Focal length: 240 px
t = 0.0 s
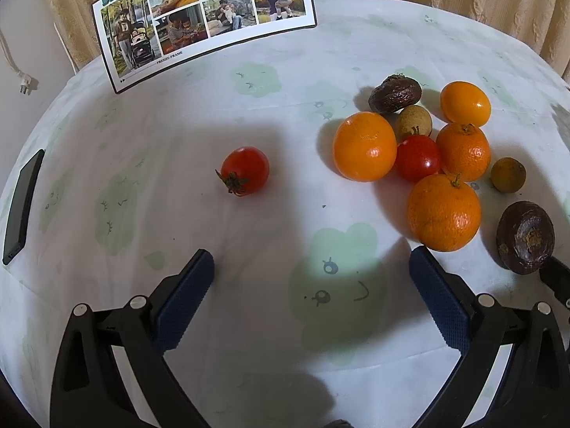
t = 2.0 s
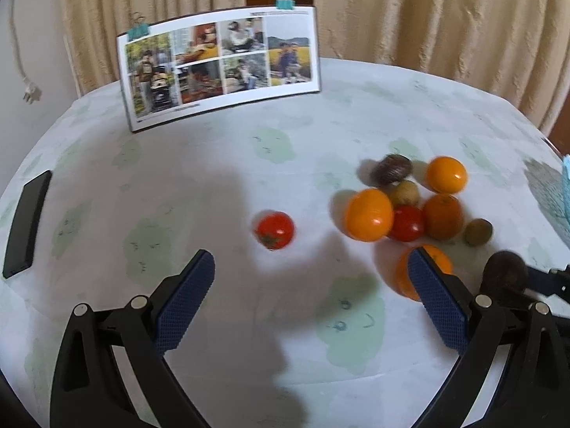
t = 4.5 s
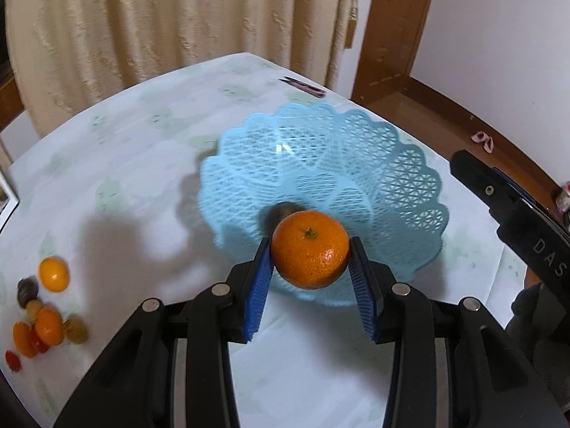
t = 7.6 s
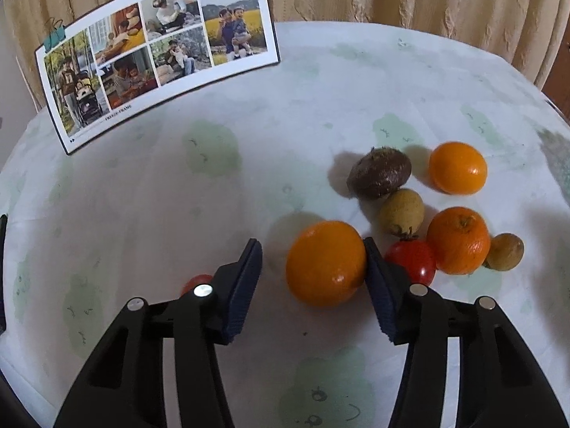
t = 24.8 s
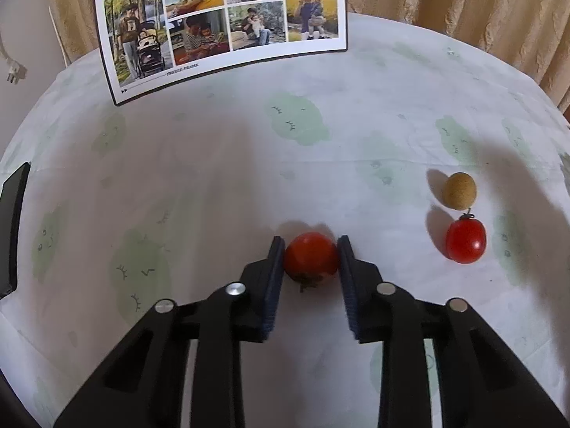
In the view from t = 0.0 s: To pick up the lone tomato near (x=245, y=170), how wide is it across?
27 millimeters
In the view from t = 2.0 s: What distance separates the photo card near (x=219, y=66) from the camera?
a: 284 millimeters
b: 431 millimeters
a
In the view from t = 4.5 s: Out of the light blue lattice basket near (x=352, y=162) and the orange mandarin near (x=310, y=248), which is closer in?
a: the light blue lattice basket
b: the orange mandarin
b
